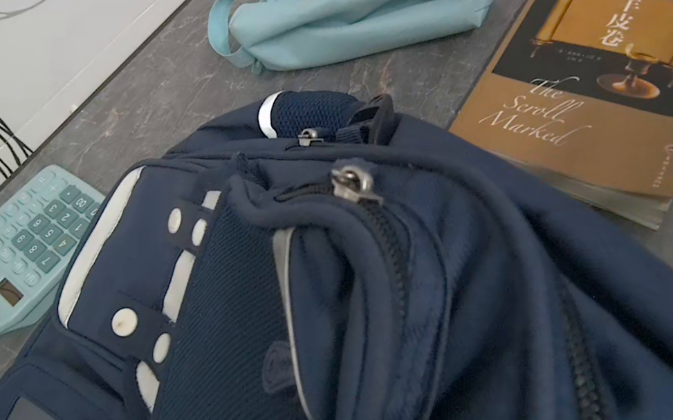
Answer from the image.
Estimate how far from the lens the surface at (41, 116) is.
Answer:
527 mm.
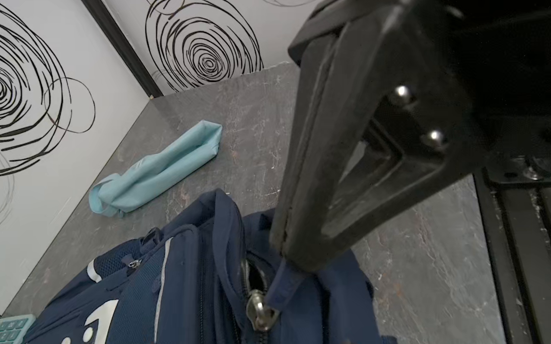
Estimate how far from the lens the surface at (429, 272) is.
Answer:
292 mm.
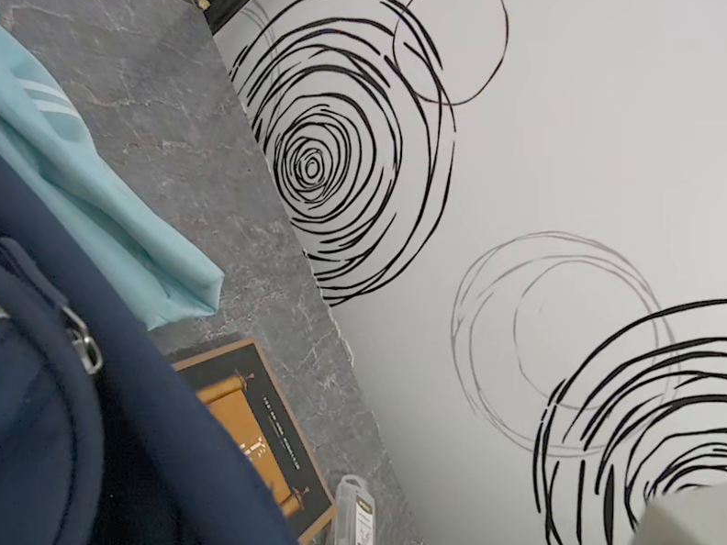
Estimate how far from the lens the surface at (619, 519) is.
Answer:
578 mm.
